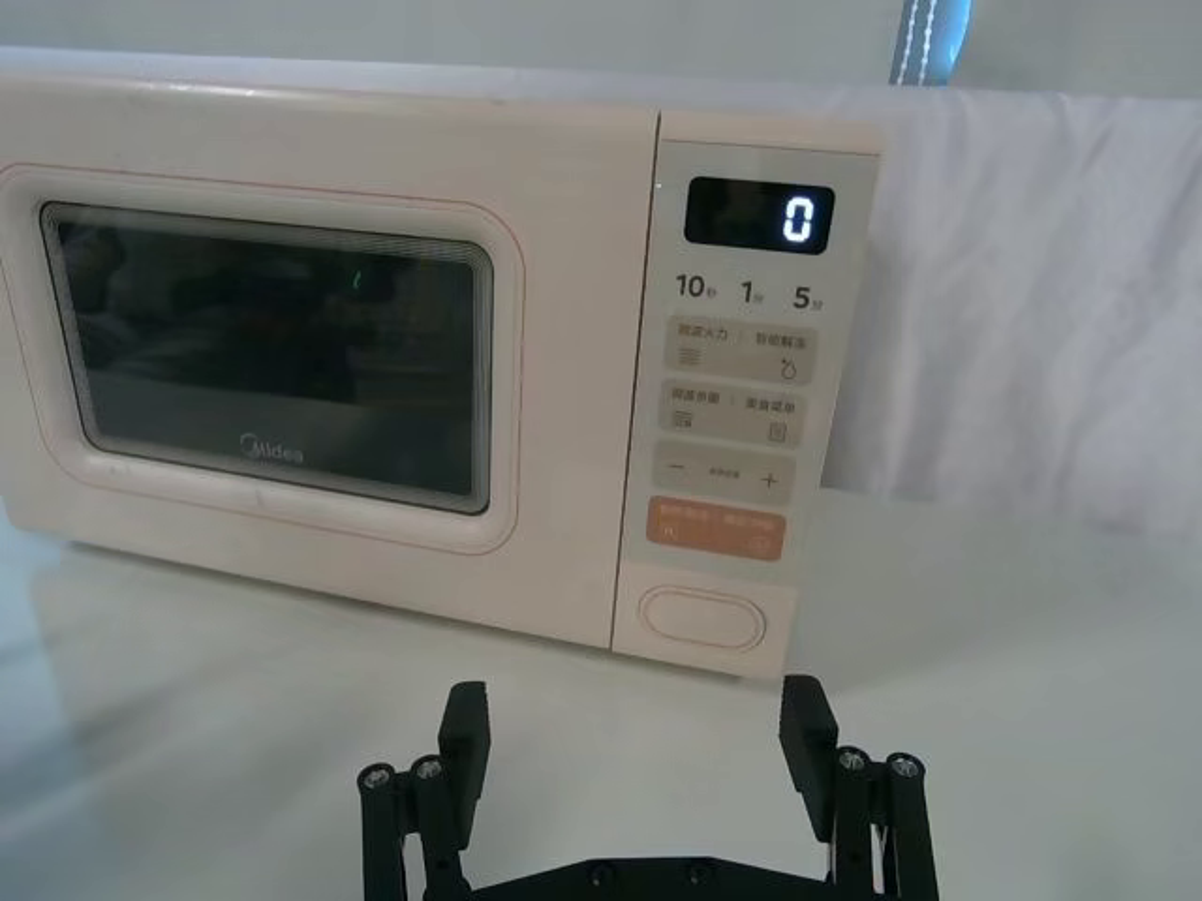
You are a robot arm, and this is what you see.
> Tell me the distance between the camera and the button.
about 0.332 meters
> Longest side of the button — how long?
about 0.056 meters
